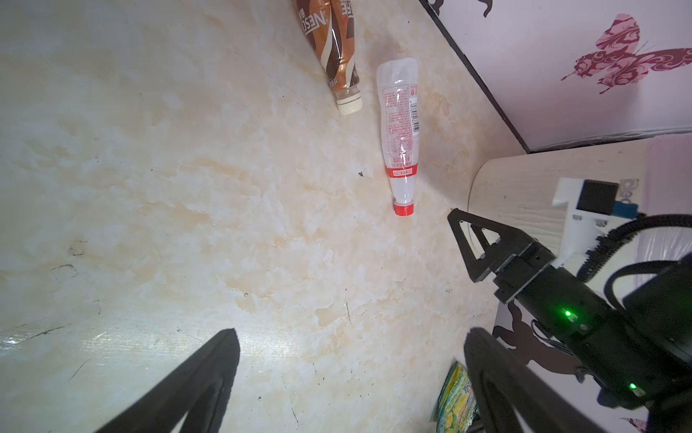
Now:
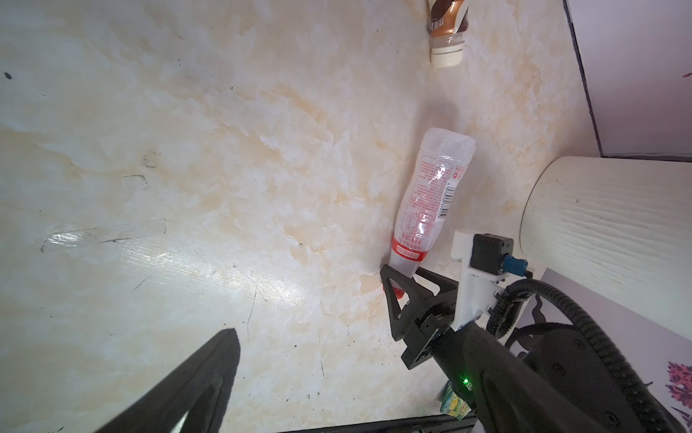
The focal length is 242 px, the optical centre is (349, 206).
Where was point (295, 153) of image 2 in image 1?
[224, 211]
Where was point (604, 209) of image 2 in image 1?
[526, 200]
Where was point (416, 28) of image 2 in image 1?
[318, 87]
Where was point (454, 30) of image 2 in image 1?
[347, 85]
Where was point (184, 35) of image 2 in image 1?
[99, 136]
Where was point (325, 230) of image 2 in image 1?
[269, 275]
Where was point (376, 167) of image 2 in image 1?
[309, 207]
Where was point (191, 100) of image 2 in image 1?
[112, 188]
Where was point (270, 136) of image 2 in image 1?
[197, 202]
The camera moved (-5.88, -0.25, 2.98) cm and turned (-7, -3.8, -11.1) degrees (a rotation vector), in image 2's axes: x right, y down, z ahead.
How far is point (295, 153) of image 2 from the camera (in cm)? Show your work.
In image 1: (224, 211)
Lens distortion: small
Corrected for the turn = (224, 211) rotated by (7, 3.8, 11.1) degrees = (247, 160)
Parallax in x = 247 - 295 = -48 px
Pixels from centre = 247 - 349 = -102 px
Depth = (focal length * move right - pixels from centre * move ahead) / parallax = (242 * (-5.88) - (-102) * 2.98) / (-48) = (-1422.96 - (-303.96)) / (-48) = -1119 / (-48) = 23.3 cm
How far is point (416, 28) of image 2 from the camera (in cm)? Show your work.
In image 1: (318, 87)
Lens distortion: small, but non-square pixels can throw off triangulation
Depth ~ 25.7 cm
